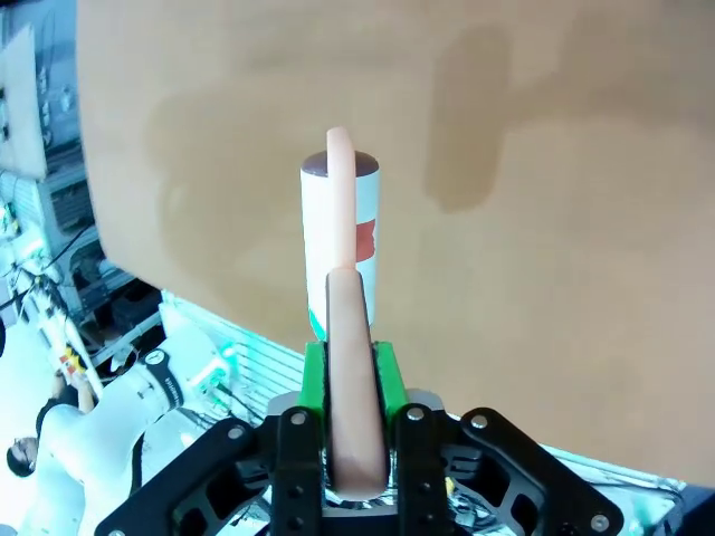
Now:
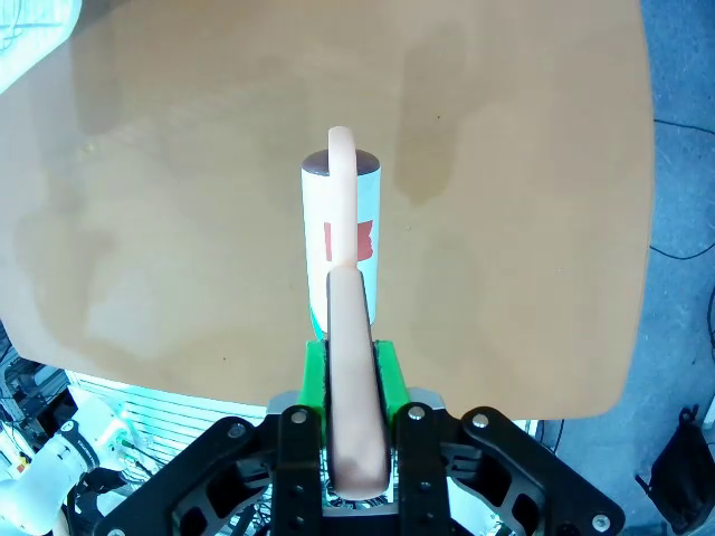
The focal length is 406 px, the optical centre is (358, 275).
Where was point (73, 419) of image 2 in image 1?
[162, 349]
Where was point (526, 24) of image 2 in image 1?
out of view
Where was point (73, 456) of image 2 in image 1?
[156, 395]
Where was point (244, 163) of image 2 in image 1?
[617, 148]
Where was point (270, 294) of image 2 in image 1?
[572, 314]
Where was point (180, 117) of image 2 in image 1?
[535, 45]
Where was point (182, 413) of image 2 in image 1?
hidden
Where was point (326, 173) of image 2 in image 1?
moved
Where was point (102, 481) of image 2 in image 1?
hidden
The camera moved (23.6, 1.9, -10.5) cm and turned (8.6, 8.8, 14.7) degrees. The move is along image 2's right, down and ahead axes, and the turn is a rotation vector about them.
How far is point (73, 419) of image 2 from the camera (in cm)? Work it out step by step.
In image 1: (162, 349)
Lens distortion: too large to triangulate
Estimated depth ≈ 73.3 cm
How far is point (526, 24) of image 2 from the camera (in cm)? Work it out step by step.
In image 1: out of view, so can't triangulate
Estimated depth ≈ 26.8 cm
